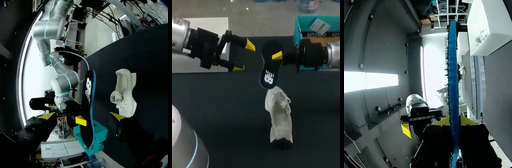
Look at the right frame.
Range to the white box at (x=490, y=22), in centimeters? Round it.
26 cm.
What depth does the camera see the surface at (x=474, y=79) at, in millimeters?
1125 mm.
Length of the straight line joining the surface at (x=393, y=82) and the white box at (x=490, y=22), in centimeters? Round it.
237 cm.
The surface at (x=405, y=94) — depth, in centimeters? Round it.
479 cm.
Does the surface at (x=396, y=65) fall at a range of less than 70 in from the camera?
No.
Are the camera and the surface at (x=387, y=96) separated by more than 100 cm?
Yes.
